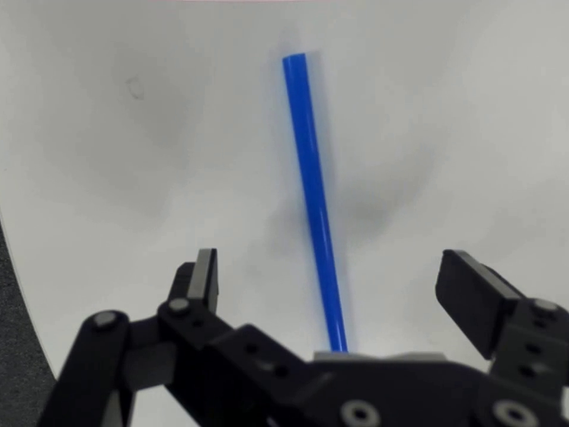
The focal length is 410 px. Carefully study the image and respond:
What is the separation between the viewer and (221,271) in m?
0.190

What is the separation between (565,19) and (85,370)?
0.592 feet

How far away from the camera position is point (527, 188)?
0.572ft

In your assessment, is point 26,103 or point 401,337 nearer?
point 26,103

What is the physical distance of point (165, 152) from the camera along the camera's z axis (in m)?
0.163

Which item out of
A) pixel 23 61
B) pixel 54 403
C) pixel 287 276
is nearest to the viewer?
pixel 54 403

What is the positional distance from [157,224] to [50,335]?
96 mm

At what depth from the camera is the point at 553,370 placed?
0.291 feet

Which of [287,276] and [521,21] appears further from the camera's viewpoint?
[287,276]

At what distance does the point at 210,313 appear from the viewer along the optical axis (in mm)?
110

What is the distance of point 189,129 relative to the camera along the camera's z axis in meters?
0.159

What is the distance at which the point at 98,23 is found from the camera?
0.140 metres

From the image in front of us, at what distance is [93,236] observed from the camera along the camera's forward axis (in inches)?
7.09

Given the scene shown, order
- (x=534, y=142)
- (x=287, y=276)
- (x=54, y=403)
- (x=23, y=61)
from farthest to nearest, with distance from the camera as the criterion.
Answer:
(x=287, y=276) → (x=534, y=142) → (x=23, y=61) → (x=54, y=403)

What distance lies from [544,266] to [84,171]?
20.5 centimetres

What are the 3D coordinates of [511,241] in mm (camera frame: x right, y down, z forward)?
(97, 12, 185)

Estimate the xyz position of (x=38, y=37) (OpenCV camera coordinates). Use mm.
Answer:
(-90, -65, 141)

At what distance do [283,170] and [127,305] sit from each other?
0.348ft

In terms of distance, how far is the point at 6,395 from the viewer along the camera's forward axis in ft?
4.246

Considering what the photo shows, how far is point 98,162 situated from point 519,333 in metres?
0.155

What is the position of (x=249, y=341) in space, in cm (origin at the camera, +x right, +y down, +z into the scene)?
(-0.8, 2.9, 9.3)

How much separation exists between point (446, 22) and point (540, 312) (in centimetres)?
9.8

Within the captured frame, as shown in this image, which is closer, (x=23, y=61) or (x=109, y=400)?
(x=109, y=400)
